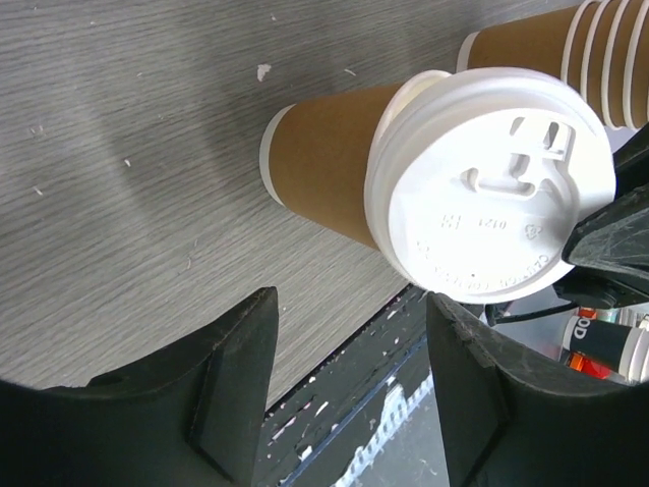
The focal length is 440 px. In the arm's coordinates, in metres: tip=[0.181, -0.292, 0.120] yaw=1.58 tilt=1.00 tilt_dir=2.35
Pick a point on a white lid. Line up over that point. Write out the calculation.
White lid: pixel (491, 173)
Going straight down, the gripper lands at: (193, 246)
Offset right in the image ≈ 0.032 m
Offset up in the image ≈ 0.042 m
Image right, in the arm's axes = (cos(yaw), sin(yaw)) = (cos(1.58), sin(1.58)) = (-0.009, 1.000)
Image up, in the arm's axes = (-sin(yaw), cos(yaw)) = (-1.000, -0.009)
Move = offset right × image right + offset up × image up = 0.032 × (-0.009, 1.000) + 0.042 × (-1.000, -0.009) = (-0.042, 0.032) m
Target = tip + move = (0.181, -0.292) + (-0.042, 0.032) = (0.139, -0.260) m
Length of the move = √((-0.042)² + 0.032²) = 0.053 m
Lined up already (within 0.02 m)? 0.053 ≥ 0.02, so no
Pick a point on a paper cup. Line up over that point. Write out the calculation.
Paper cup: pixel (524, 43)
Going straight down, the gripper lands at: (193, 246)
Offset right in the image ≈ 0.226 m
Offset up in the image ≈ 0.117 m
Image right, in the arm's axes = (cos(yaw), sin(yaw)) = (cos(1.58), sin(1.58)) = (-0.009, 1.000)
Image up, in the arm's axes = (-sin(yaw), cos(yaw)) = (-1.000, -0.009)
Move = offset right × image right + offset up × image up = 0.226 × (-0.009, 1.000) + 0.117 × (-1.000, -0.009) = (-0.119, 0.225) m
Target = tip + move = (0.181, -0.292) + (-0.119, 0.225) = (0.062, -0.067) m
Length of the move = √((-0.119)² + 0.225²) = 0.255 m
Lined up already (within 0.02 m)? 0.255 ≥ 0.02, so no
